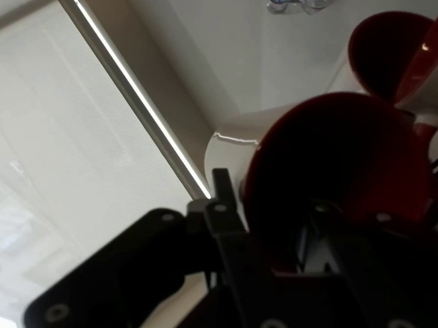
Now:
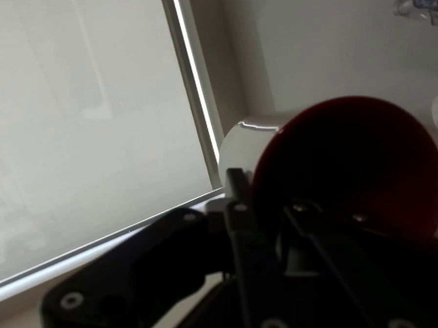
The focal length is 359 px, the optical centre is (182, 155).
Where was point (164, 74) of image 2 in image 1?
[123, 125]
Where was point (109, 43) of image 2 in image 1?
[59, 113]
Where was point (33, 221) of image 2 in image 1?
hidden
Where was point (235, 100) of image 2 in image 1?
[199, 130]
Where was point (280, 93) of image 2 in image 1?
[232, 113]
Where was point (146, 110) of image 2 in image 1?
[115, 165]
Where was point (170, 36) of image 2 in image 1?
[118, 86]
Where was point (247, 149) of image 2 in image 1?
moved
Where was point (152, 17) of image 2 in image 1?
[93, 74]
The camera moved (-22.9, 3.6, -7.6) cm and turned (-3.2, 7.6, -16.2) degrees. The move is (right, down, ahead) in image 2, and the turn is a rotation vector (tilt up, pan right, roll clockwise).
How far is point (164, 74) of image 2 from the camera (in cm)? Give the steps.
Match in image 1: (123, 125)
Lens distortion: small
Without the rotation = (123, 125) rotated by (3.2, -7.6, 16.2) degrees = (87, 81)
Shift in x = 87 − 164 = -77 px
Pixels from centre = 87 − 182 = -95 px
Depth = (focal length × move right − pixels from centre × move ahead) / shift = (359 × (-22.9) − (-95) × (-7.6)) / (-77) = (-8221.1 − 722) / (-77) = -8943.1 / (-77) = 116.1 cm
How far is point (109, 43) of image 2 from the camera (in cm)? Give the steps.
Match in image 1: (59, 113)
Lens distortion: small
Without the rotation = (59, 113) rotated by (3.2, -7.6, 16.2) degrees = (23, 48)
Shift in x = 23 − 109 = -86 px
Pixels from centre = 23 − 182 = -159 px
Depth = (focal length × move right − pixels from centre × move ahead) / shift = (359 × (-22.9) − (-159) × (-7.6)) / (-86) = (-8221.1 − 1208.4) / (-86) = -9429.5 / (-86) = 109.6 cm
